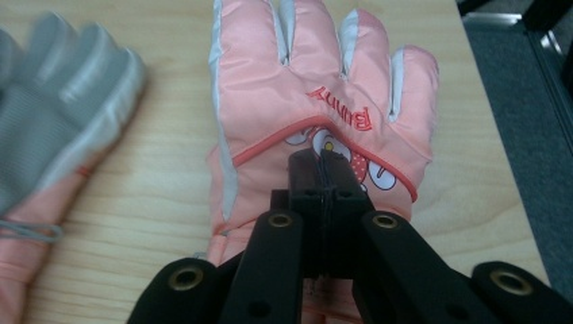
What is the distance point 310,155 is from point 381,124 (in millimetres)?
40

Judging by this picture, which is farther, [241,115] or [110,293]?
[110,293]

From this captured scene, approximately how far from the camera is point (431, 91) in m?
0.14

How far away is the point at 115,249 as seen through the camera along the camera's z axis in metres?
0.16

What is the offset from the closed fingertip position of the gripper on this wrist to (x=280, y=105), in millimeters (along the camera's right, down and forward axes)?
(-11, -29, 4)

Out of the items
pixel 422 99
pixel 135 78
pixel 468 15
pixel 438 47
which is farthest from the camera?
pixel 468 15

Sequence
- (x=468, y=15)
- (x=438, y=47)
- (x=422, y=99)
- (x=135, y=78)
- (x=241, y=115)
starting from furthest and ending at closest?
(x=468, y=15) > (x=438, y=47) > (x=135, y=78) > (x=422, y=99) > (x=241, y=115)

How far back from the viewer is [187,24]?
241 mm

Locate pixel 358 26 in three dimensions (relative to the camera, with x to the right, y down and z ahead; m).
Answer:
(0.038, -0.070, 0.152)

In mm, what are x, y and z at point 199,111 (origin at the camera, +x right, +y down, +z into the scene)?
(-58, -34, 198)

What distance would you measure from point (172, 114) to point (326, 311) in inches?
6.37

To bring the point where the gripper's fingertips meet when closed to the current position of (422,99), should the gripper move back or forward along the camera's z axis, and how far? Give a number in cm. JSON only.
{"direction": "forward", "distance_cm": 2.6}

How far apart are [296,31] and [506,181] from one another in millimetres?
145

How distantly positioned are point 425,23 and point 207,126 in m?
0.19

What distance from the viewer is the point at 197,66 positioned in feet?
0.71

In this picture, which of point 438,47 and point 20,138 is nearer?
point 20,138

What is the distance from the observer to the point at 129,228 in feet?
0.53

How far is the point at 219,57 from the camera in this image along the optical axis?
12.9 cm

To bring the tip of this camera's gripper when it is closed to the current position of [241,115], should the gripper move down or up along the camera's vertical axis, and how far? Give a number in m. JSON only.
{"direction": "up", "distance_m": 0.025}

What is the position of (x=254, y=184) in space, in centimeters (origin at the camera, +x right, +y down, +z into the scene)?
(-1.2, 0.9, 11.5)

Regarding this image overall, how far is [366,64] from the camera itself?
0.14 m

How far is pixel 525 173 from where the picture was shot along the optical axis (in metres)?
0.84

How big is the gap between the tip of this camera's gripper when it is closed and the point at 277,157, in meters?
0.01

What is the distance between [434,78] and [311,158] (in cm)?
8.9

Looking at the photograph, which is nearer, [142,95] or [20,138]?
[20,138]

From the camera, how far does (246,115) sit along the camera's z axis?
117 millimetres
